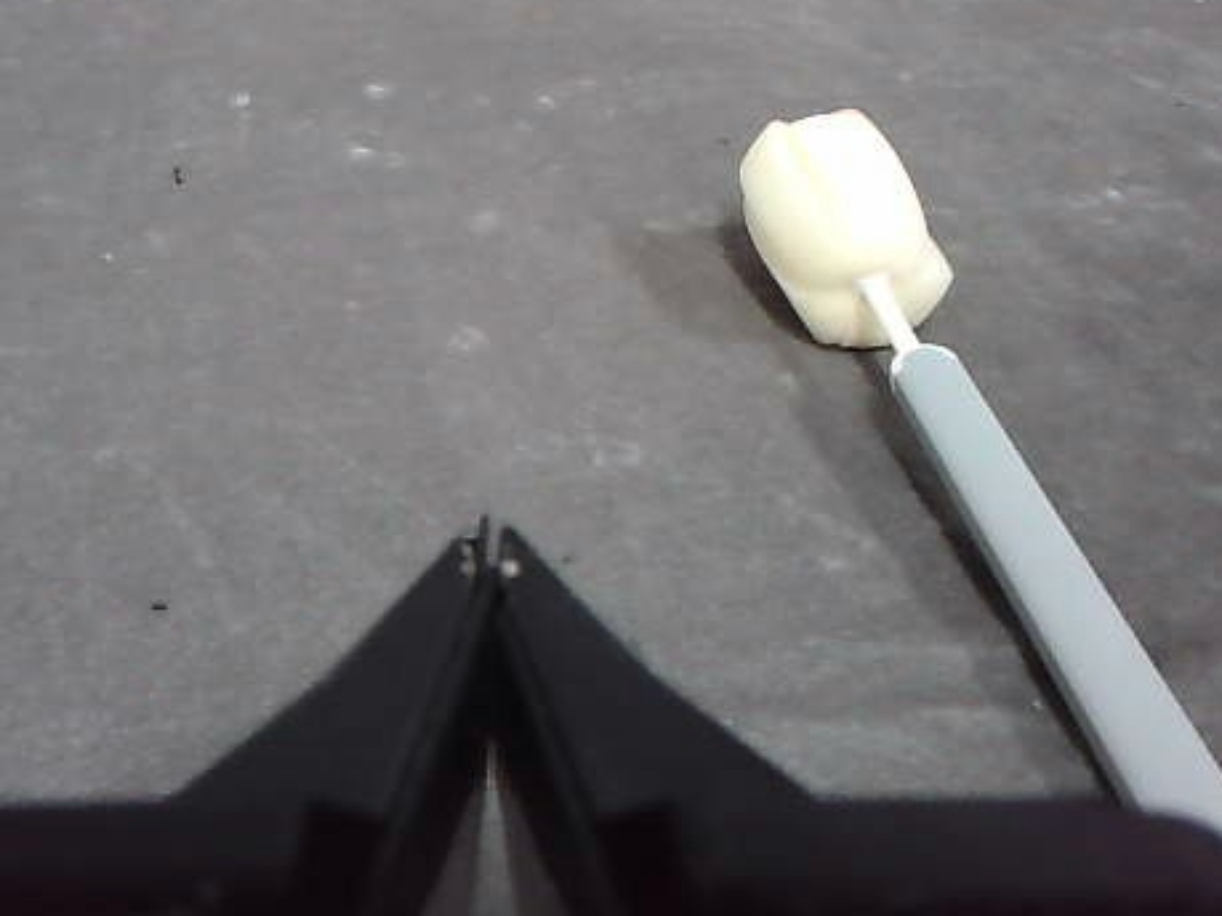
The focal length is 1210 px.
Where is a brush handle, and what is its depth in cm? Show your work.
Position in the image: (1146, 741)
Edges: (1031, 640), (1105, 593)
Size in the image = sqrt((1105 - 1031)^2 + (640 - 593)^2) = 88 px
Physical size ≈ 1.9 cm
Depth = focal length * physical size / size in the image = 1210 * 1.9 / 88 = 26.1 cm
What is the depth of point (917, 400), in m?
0.333
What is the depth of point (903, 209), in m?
0.386
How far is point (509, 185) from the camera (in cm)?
50.0
